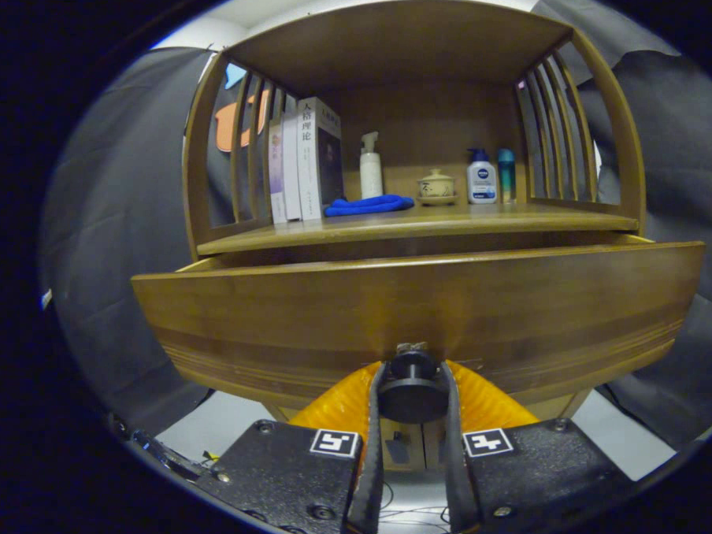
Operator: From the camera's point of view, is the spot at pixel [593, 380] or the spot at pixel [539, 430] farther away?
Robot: The spot at pixel [593, 380].
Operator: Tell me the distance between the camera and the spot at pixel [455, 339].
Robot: 13.6 cm.
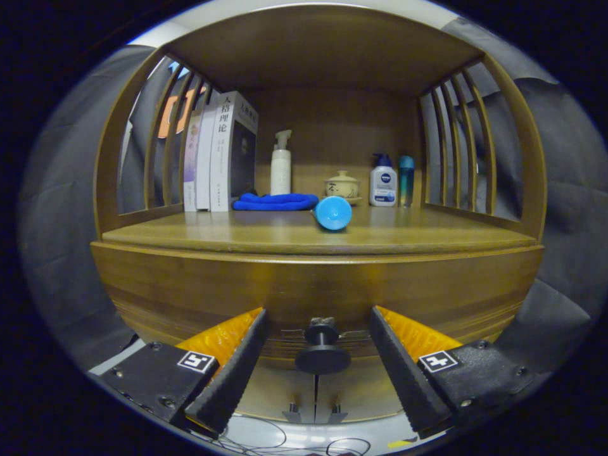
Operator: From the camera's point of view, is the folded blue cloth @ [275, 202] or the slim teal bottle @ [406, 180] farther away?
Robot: The slim teal bottle.
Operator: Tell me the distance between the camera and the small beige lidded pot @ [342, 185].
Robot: 39.5 cm.
